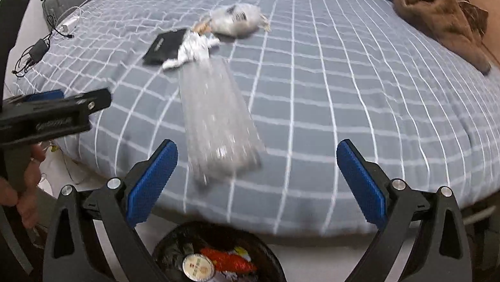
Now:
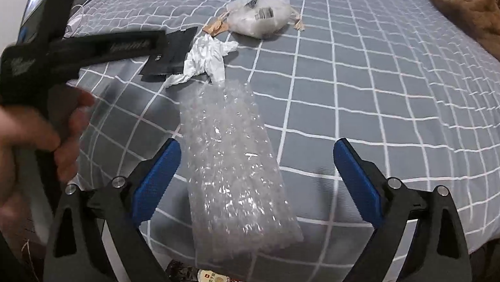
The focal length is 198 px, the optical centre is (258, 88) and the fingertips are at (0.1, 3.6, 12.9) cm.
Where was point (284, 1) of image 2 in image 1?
[256, 9]
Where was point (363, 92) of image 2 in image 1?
[316, 74]
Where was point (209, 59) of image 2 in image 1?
[198, 49]
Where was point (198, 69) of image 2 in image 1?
[189, 56]
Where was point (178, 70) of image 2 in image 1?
[173, 57]
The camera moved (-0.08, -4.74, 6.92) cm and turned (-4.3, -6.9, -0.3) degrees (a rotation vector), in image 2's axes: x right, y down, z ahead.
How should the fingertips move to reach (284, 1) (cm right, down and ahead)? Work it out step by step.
Same point in image 1: (256, 9)
Lens distortion: too large to triangulate
Estimated depth ~ 29.8 cm
Right of the camera ~ 4.2 cm
Down from the camera ~ -14.0 cm
From the fingertips = (right, down, depth) - fingertips = (4.2, -14.0, 29.8) - (0.1, 3.6, 12.9) = (4.1, -17.6, 16.9) cm
Between the fingers? no
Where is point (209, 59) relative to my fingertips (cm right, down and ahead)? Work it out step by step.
Same point in image 1: (198, 49)
Lens distortion: small
Without the rotation = (198, 49) rotated by (4.3, 6.9, 0.3) degrees = (223, 34)
Shift in y = 34 - 59 = -25 px
Pixels from centre = 34 - 88 = -54 px
Depth = (focal length * move down - pixels from centre * move ahead) / shift = (198 * (-4.74) - (-54) * 6.92) / (-25) = (-938.52 - (-373.68)) / (-25) = -564.84 / (-25) = 22.6 cm
Right of the camera = (x - centre x) * depth / focal length = (209 - 258) * 22.6 / 198 = -5.6 cm
Down from the camera = (y - centre y) * depth / focal length = (59 - 88) * 22.6 / 198 = -3.3 cm
From the fingertips = (right, down, depth) - fingertips = (-5.6, -3.3, 22.6) - (0.1, 3.6, 12.9) = (-5.7, -6.9, 9.7) cm
Between the fingers? no
